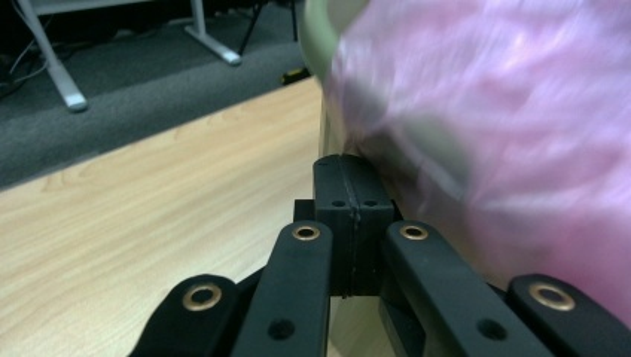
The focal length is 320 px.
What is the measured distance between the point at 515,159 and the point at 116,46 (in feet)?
7.000

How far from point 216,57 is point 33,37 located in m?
0.798

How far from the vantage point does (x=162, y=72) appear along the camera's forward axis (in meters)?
1.628

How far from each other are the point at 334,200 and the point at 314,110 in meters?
0.345

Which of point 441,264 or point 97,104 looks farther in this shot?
point 97,104

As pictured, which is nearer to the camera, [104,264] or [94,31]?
[104,264]

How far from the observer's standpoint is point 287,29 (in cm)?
218.6

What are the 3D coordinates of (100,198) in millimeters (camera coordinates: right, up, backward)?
(-190, -17, -282)

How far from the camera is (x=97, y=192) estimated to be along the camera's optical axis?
286 millimetres

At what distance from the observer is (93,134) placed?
1259 mm

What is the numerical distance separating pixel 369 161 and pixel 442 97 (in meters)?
0.034

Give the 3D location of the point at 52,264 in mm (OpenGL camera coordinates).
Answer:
(-194, -63, -237)

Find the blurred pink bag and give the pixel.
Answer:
(505,127)

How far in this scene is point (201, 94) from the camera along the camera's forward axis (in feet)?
5.050

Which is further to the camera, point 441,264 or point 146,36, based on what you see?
point 146,36

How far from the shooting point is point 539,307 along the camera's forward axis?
2.22 inches

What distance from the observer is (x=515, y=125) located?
3.03 inches

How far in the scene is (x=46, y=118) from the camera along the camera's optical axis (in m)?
1.285
